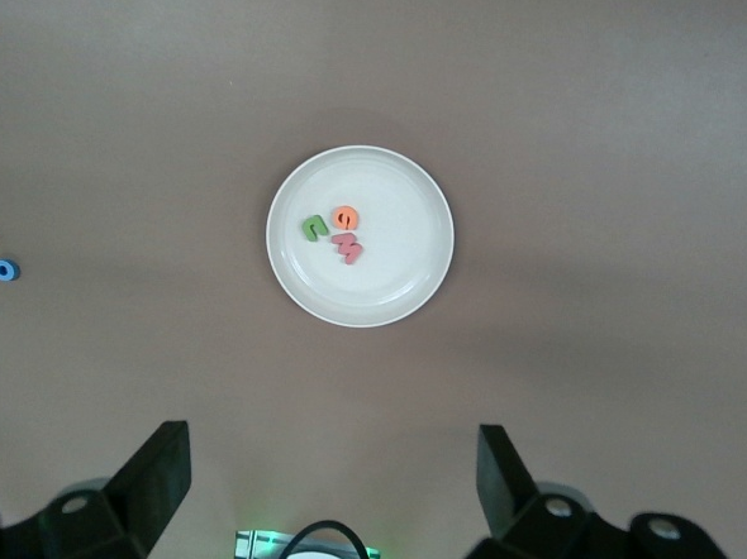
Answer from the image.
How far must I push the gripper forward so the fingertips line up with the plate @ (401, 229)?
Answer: 38.0 cm or so.
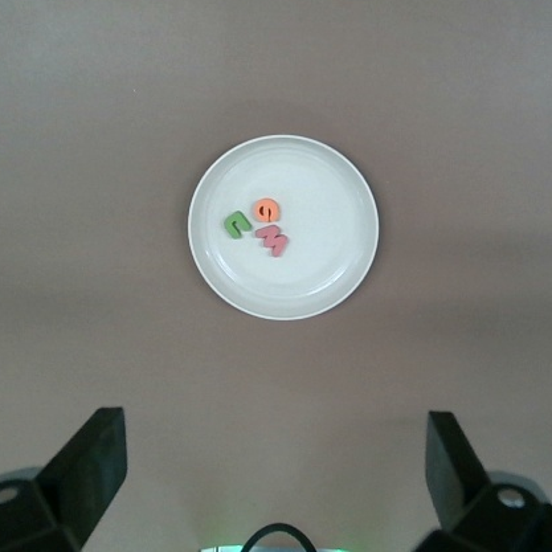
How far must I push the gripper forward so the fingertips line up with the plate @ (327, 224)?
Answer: 39.8 cm or so.
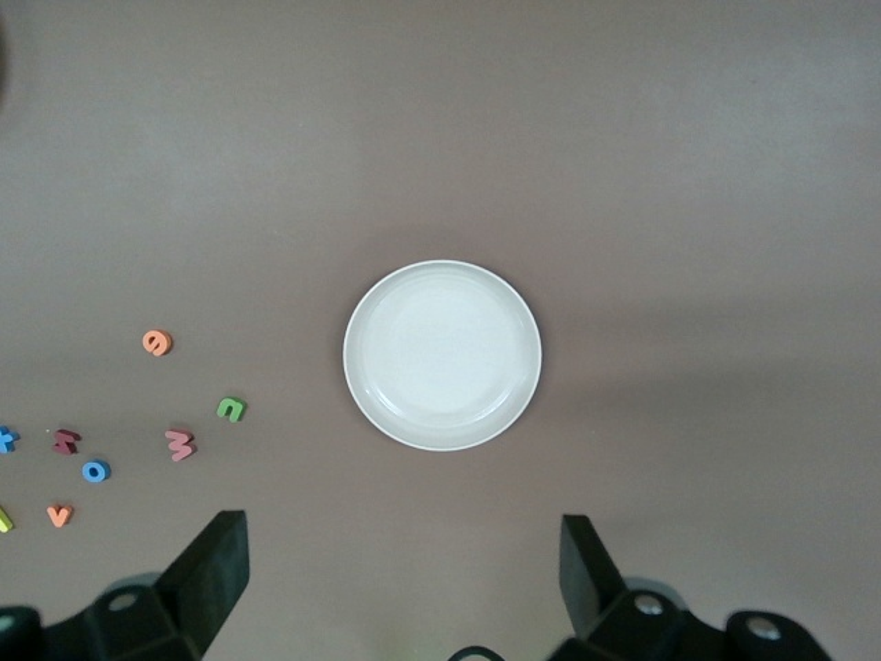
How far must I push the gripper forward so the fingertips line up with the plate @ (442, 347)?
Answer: 39.2 cm or so.
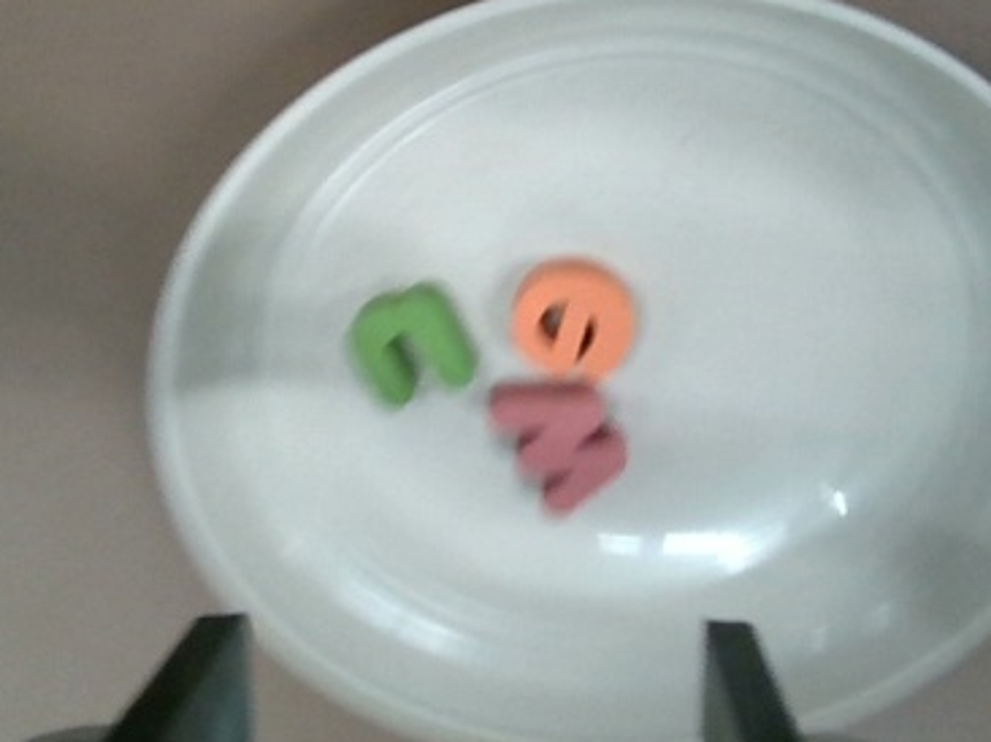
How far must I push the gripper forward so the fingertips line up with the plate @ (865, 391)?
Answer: 7.7 cm or so.
